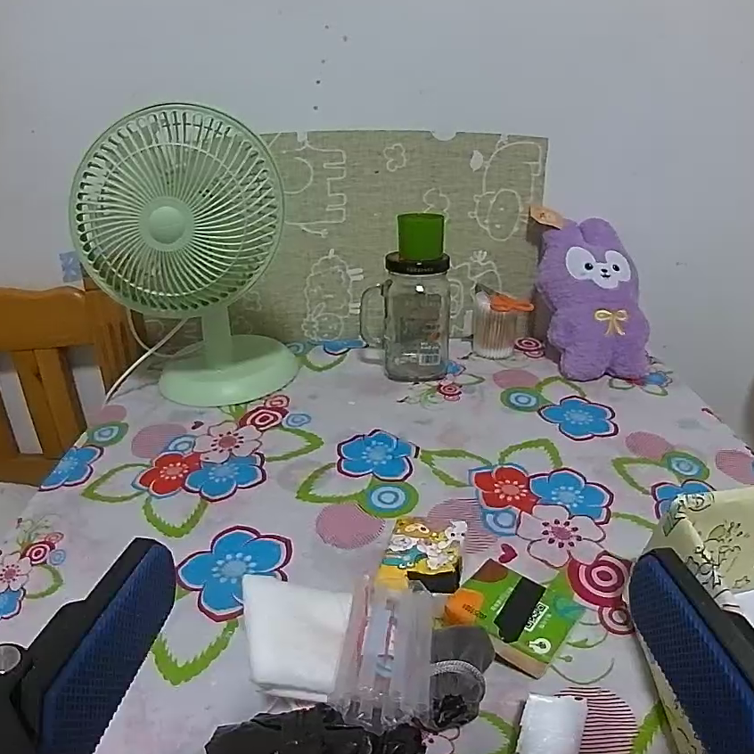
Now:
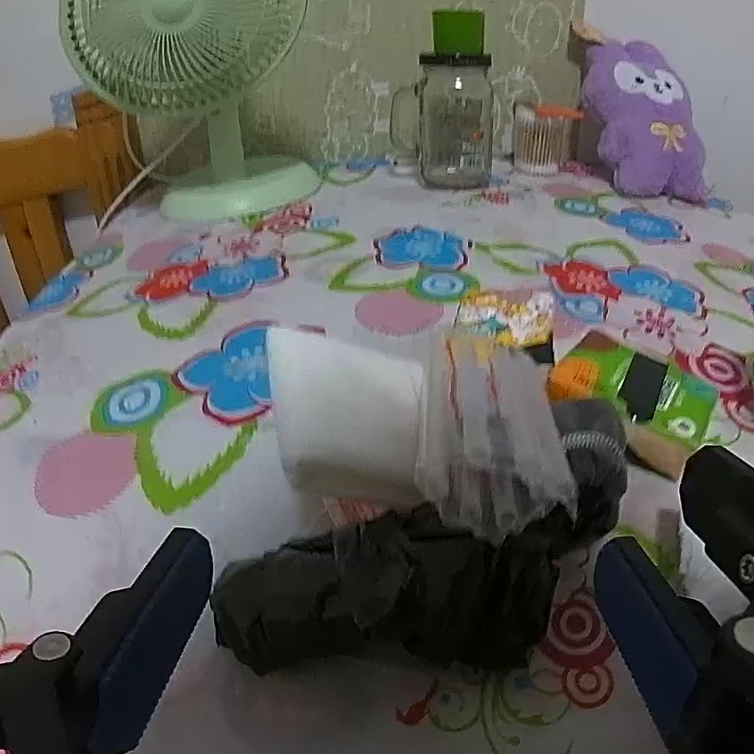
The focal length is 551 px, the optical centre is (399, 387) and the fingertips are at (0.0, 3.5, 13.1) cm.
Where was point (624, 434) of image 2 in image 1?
[493, 651]
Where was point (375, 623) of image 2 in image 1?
out of view
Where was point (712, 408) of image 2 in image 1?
[573, 625]
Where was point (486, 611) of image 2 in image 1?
out of view
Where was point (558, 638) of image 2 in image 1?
out of view
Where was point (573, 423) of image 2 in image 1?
[448, 650]
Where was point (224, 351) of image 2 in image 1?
[213, 553]
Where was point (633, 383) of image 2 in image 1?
[509, 610]
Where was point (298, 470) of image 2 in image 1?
[260, 685]
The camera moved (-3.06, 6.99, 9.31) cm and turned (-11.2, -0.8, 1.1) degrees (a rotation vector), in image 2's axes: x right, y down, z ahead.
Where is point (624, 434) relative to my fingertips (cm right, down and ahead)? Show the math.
In image 1: (493, 651)
Lens distortion: large, but it mostly cancels out here
With the camera's turn undone = (493, 651) rotated by (11.2, 0.8, -1.1) degrees = (498, 527)
Disparity in x = 498 - 624 = -126 px
Pixels from centre = 498 - 399 = 99 px
Depth = (focal length × move right - pixels from centre × move ahead) / disparity = (551 × (-3.06) - 99 × 9.31) / (-126) = (-1686.06 - 921.69) / (-126) = -2607.75 / (-126) = 20.7 cm
Right of the camera ≈ 9.0 cm
Down from the camera ≈ 1.9 cm
From the fingertips = (right, down, depth) - fingertips = (9.0, 1.9, 20.7) - (0.0, 3.5, 13.1) = (9.0, -1.6, 7.6) cm
Would the fingertips close on that exact spot? no
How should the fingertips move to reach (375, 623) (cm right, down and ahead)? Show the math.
In image 1: out of view, so can't triangulate
Estimated depth ≈ 13.5 cm
Right of the camera ≈ -0.6 cm
Down from the camera ≈ 6.2 cm
From the fingertips = (right, down, depth) - fingertips = (-0.6, 6.2, 13.5) - (0.0, 3.5, 13.1) = (-0.6, 2.7, 0.4) cm
Would the fingertips close on that exact spot? no
